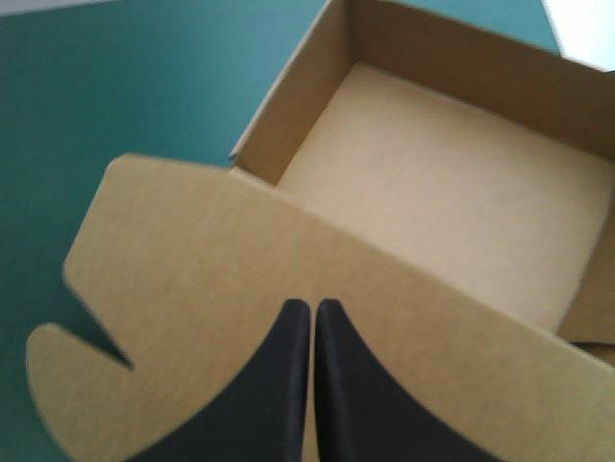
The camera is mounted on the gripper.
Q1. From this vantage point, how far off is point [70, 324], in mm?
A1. 430

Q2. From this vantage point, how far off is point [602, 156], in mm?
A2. 429

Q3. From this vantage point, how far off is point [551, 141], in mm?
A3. 439

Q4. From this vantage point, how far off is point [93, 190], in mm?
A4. 475

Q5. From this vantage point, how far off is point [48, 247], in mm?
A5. 459

